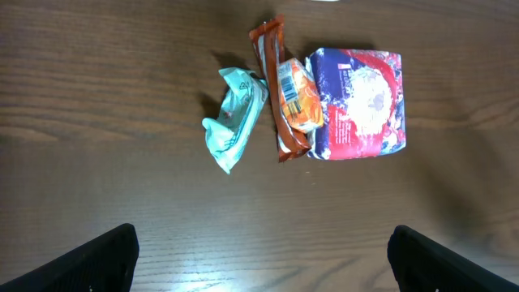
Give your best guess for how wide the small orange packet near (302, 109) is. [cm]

4.1 cm

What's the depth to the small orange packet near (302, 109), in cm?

27.7 cm

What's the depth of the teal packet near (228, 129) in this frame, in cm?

27.9 cm

